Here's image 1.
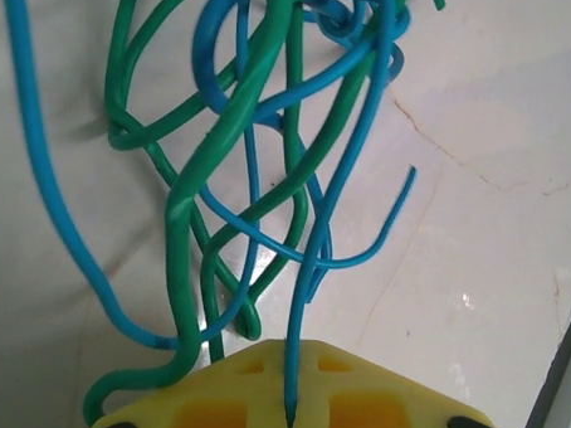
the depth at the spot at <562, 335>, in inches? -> 8.0 inches.
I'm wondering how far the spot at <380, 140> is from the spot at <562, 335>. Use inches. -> 4.9 inches.
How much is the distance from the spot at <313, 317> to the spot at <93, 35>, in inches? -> 3.3 inches.
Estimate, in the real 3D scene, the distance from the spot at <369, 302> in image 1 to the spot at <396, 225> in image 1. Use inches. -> 1.0 inches.
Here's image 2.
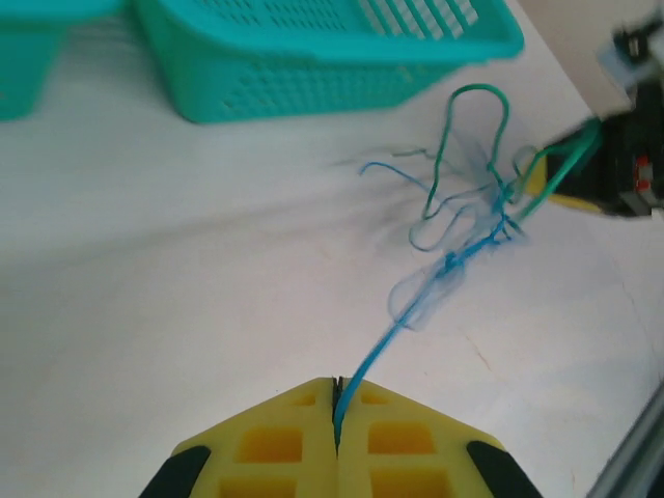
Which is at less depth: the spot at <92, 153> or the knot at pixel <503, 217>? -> The spot at <92, 153>.
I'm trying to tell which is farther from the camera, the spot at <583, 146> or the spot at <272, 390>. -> The spot at <583, 146>.
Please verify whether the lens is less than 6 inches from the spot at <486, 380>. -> No.
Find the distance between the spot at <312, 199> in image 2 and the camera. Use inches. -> 11.0 inches.
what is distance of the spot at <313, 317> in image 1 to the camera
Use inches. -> 5.1 inches.
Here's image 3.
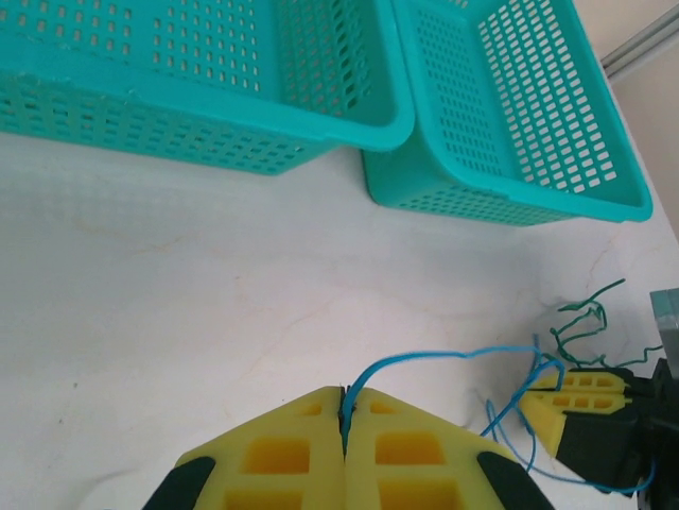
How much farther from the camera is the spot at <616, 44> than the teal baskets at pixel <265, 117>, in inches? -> 21.8 inches.
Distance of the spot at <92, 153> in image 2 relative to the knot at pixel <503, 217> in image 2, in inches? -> 12.7 inches.
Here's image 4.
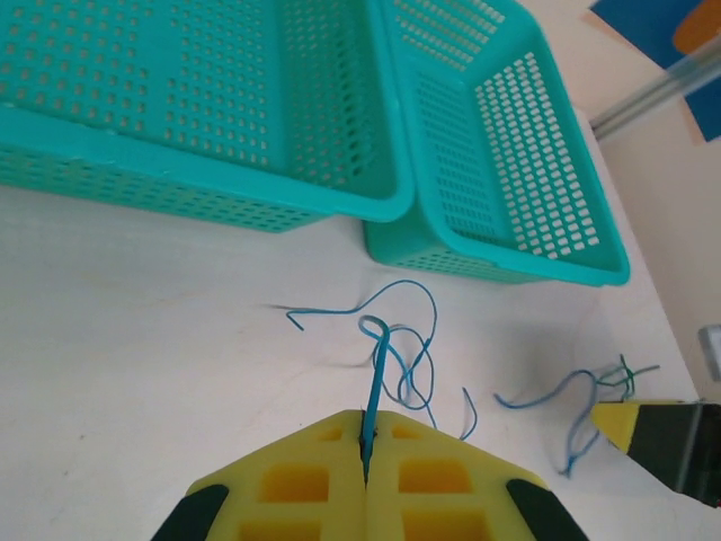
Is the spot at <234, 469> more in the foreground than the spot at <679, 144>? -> Yes.
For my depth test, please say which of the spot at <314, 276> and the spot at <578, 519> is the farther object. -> The spot at <578, 519>.
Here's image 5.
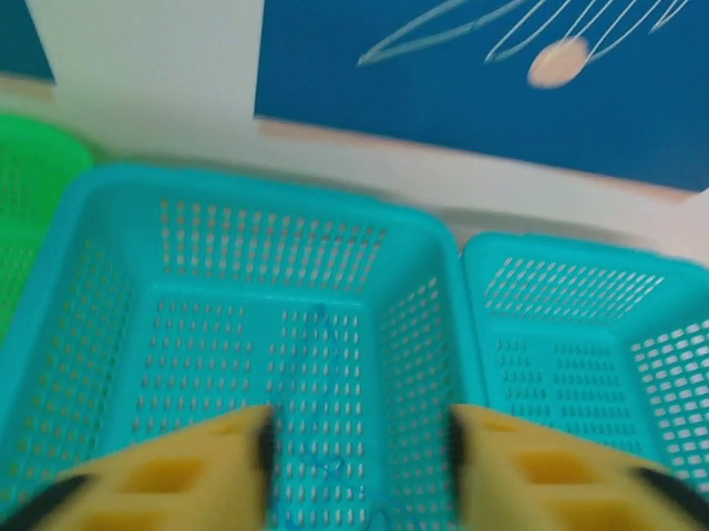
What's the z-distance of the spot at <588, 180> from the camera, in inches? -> 15.1 inches.
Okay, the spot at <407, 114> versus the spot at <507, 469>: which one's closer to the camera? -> The spot at <507, 469>.
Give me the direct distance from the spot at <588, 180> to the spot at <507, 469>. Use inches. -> 15.1 inches.
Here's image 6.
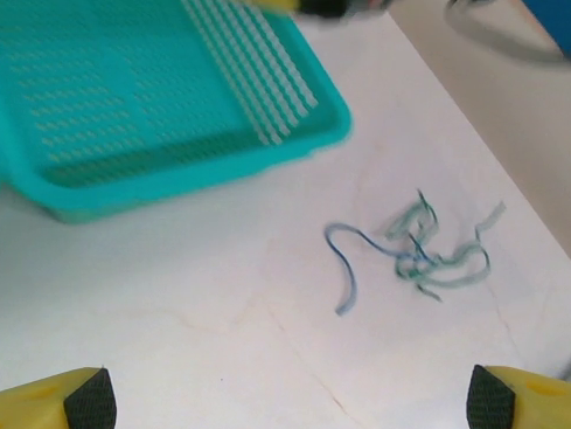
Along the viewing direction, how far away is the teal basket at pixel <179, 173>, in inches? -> 11.3 inches.
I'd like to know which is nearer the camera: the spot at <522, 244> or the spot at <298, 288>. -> The spot at <298, 288>.
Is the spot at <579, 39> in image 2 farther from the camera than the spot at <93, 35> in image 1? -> Yes.
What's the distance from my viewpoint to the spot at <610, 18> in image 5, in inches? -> 10.1 inches.
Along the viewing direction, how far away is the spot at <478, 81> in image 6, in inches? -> 28.2 inches.
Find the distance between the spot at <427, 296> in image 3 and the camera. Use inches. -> 13.0 inches.
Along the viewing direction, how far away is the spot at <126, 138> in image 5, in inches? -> 12.5 inches.
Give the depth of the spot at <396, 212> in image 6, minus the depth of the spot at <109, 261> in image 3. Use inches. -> 11.3 inches.
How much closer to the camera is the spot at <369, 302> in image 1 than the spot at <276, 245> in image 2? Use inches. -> 4.4 inches.
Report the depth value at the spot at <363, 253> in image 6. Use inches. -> 18.2 inches.
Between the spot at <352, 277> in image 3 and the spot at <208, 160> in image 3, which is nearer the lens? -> The spot at <208, 160> in image 3.
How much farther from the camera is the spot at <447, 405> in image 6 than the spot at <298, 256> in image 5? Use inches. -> 3.0 inches.
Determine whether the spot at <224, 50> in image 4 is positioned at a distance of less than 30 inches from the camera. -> Yes.
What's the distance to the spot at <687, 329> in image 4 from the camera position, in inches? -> 28.1 inches.
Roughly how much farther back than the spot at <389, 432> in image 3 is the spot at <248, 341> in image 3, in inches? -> 7.0 inches.
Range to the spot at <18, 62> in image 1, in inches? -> 3.6 inches.
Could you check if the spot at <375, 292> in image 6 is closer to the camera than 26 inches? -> Yes.
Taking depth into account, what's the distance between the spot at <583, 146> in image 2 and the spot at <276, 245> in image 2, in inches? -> 8.4 inches.
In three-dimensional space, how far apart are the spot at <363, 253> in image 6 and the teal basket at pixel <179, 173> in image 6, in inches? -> 9.3 inches.
